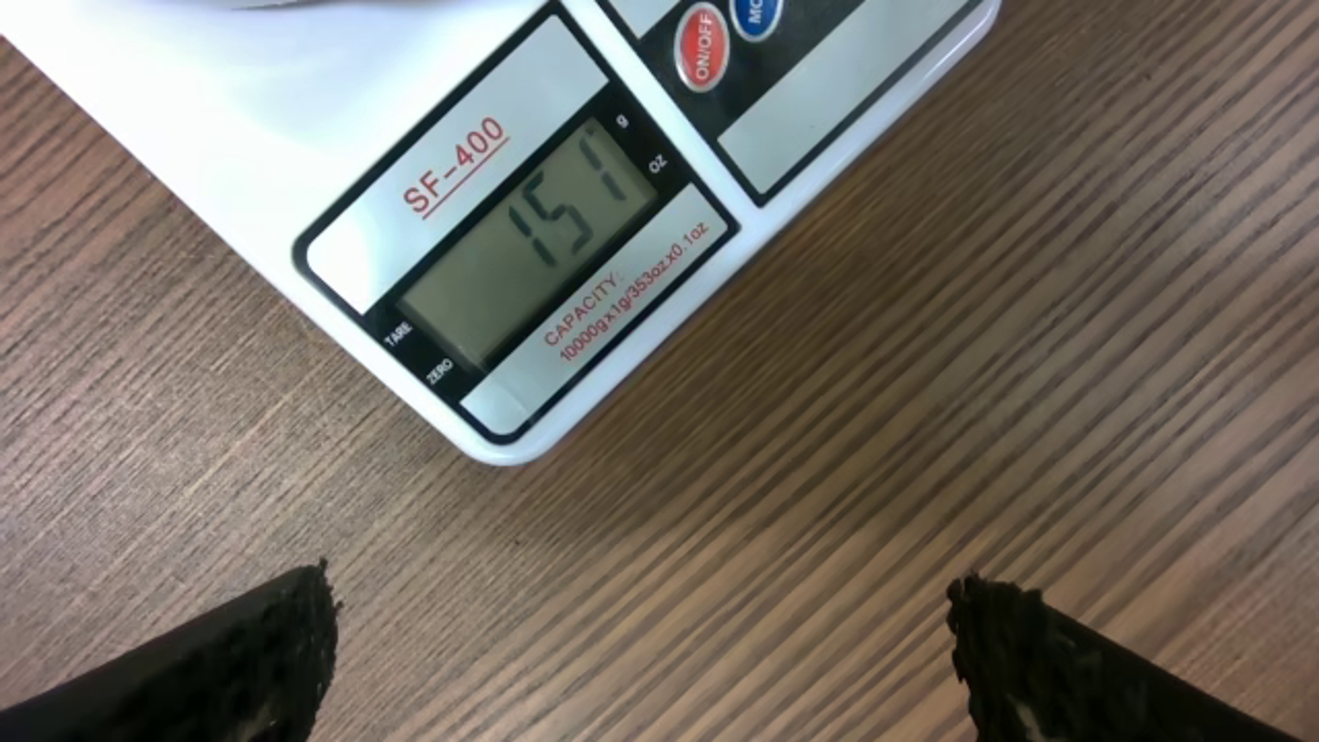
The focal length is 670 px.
How broad is the display at (557, 219)? About 20 millimetres.
Looking at this photo, what's the depth of the scale at (497, 172)? About 125 millimetres.
Please tell me how long the display at (557, 219) is. About 51 millimetres.
